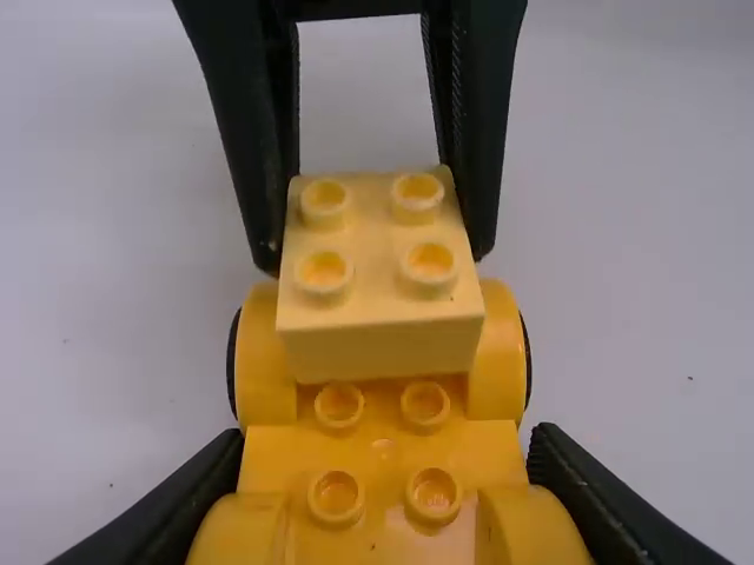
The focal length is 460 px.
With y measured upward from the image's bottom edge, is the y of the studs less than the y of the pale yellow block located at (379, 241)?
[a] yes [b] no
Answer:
a
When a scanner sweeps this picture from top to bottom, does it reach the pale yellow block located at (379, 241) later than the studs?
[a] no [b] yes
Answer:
a
